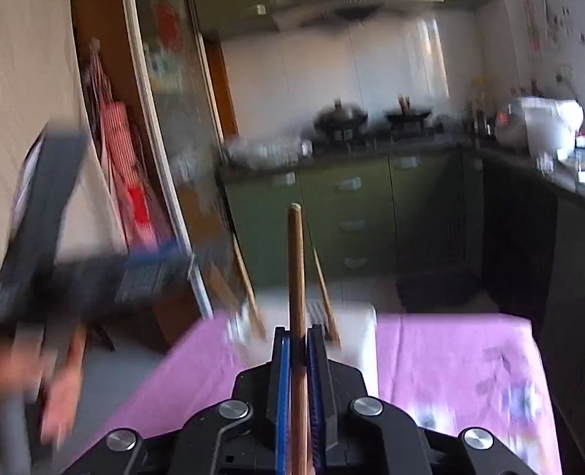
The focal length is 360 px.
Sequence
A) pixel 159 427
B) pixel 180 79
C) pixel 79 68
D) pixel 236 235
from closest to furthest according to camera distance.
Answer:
1. pixel 159 427
2. pixel 79 68
3. pixel 180 79
4. pixel 236 235

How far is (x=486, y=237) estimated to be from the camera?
1529 millimetres

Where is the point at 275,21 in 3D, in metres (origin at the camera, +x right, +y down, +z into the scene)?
(-0.098, -1.234, 1.765)

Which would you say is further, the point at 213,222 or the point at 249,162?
the point at 249,162

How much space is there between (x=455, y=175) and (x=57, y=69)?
6.321ft

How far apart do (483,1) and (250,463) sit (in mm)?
2414

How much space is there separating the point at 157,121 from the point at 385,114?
1.249 m

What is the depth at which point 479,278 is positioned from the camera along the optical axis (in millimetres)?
1696

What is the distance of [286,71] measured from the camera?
2.129 metres

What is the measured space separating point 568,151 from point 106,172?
5.747 feet

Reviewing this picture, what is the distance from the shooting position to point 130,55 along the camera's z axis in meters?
1.147

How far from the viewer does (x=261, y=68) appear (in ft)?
7.016

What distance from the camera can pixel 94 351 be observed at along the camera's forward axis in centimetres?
189.2

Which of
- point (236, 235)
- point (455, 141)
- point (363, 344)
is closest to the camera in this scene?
point (363, 344)

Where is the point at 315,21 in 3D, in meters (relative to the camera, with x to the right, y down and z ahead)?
(0.143, -1.350, 1.929)

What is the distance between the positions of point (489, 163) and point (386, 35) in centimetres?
120.3

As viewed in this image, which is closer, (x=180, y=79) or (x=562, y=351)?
(x=562, y=351)

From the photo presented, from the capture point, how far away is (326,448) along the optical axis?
0.069m

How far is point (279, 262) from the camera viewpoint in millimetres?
2047

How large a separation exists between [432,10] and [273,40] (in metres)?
1.051

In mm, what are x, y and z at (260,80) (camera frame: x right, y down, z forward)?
(-206, -1025, 2164)

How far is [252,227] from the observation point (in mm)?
1973

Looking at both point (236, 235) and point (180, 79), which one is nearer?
point (180, 79)
